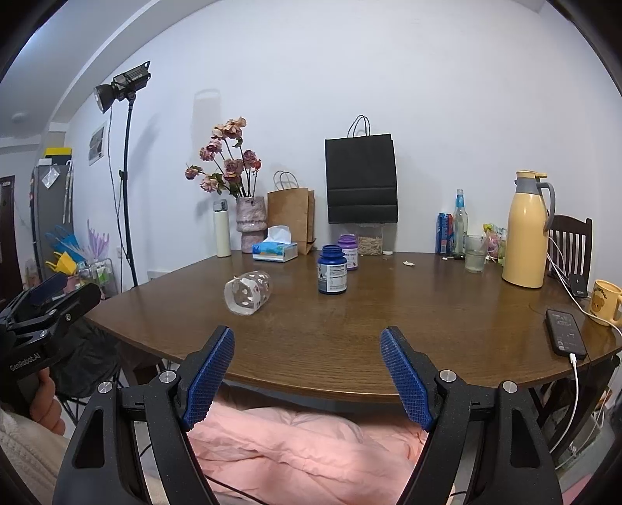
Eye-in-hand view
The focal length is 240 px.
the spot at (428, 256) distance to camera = 826 mm
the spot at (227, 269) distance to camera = 751 mm
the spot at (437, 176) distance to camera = 817 mm
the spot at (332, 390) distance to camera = 225 mm
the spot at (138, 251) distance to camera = 1360 mm
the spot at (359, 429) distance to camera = 250 mm
